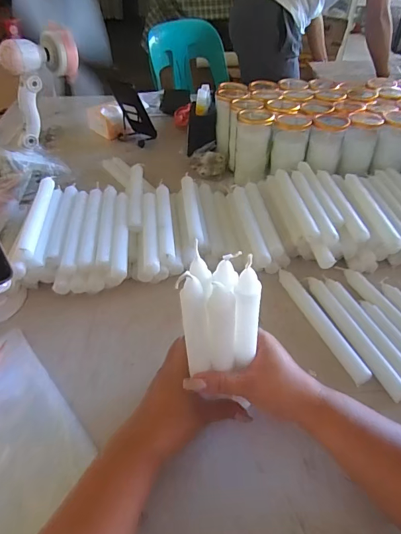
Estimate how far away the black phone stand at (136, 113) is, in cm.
87.9
